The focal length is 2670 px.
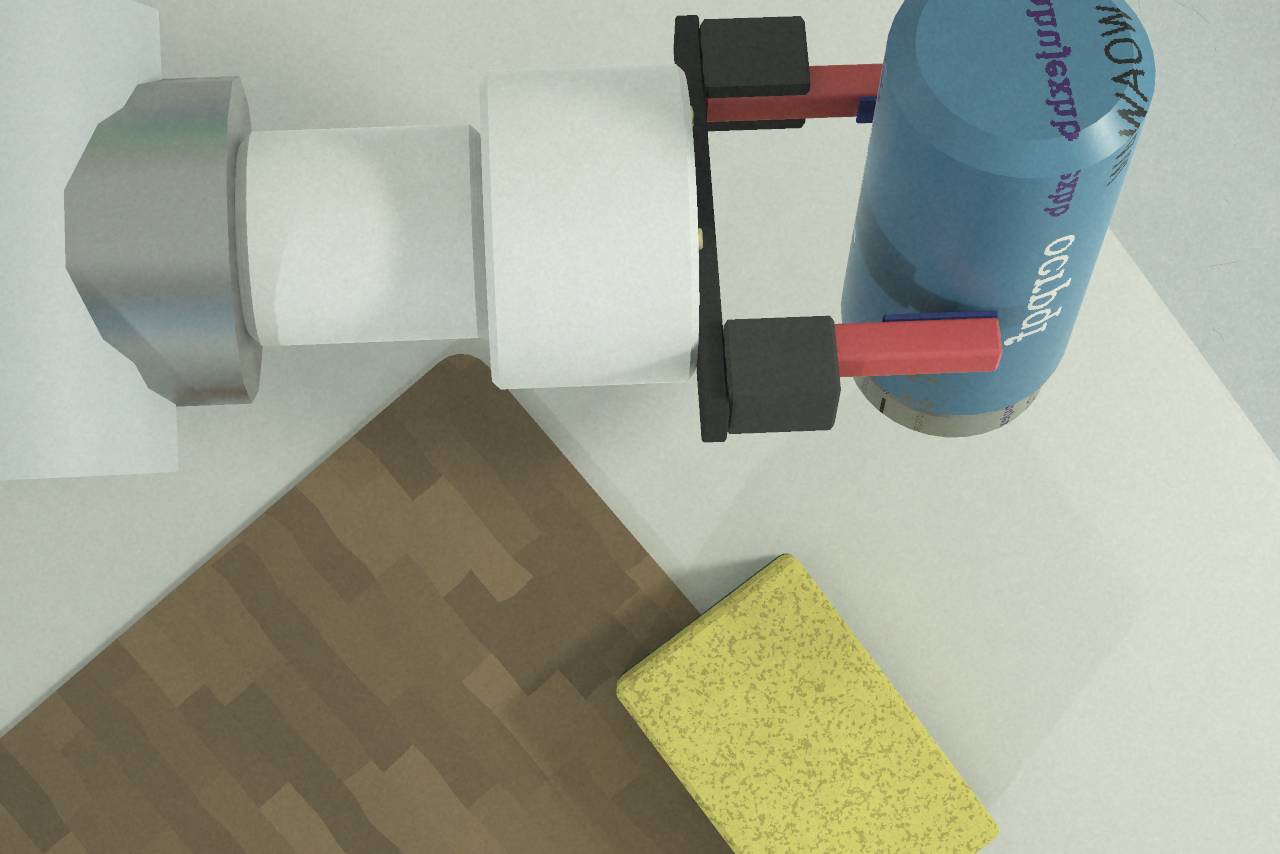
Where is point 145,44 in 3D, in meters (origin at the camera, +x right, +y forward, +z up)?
(-0.118, 0.636, 0.091)

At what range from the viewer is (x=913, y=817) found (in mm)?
778

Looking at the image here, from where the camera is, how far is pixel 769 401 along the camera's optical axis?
624mm

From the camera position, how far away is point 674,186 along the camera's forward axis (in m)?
0.61

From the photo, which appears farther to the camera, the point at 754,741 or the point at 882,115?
the point at 754,741

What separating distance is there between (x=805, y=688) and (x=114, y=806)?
8.41 inches

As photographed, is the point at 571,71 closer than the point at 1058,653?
Yes

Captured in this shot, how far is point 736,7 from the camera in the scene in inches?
32.03

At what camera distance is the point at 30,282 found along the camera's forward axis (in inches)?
23.71

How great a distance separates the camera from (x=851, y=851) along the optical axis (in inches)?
30.62

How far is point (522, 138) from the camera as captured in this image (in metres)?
0.62

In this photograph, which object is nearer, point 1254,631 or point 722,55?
point 722,55

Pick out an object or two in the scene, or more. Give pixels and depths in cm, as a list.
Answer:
- sponge [797,731]: 77.8 cm

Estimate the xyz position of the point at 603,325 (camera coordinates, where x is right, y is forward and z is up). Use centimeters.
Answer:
(-0.9, 62.2, 2.4)

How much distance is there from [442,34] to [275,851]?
253 millimetres

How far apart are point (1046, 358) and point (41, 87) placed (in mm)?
256

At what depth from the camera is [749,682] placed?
0.78m

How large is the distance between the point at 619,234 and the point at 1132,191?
92.1 cm
